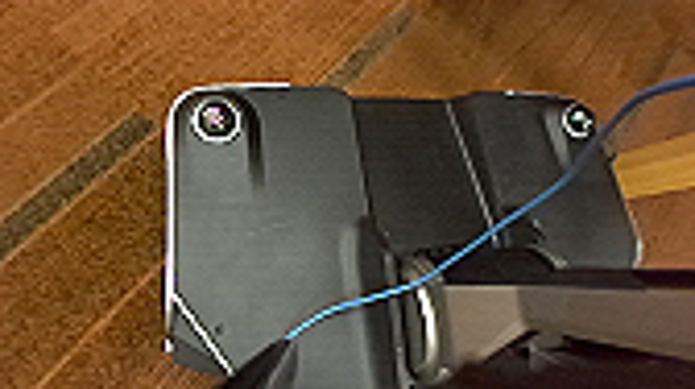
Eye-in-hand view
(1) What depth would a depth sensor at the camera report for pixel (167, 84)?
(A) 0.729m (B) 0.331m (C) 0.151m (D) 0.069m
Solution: A
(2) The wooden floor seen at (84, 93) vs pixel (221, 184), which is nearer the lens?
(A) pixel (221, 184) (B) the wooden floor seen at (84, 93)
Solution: A
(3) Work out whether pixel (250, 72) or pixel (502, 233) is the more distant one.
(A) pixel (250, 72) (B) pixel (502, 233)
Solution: A
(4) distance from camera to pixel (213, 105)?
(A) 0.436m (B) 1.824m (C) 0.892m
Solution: A
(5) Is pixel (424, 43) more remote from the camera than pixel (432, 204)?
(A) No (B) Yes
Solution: B
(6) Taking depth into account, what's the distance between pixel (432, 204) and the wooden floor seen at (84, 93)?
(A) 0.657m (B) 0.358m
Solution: A
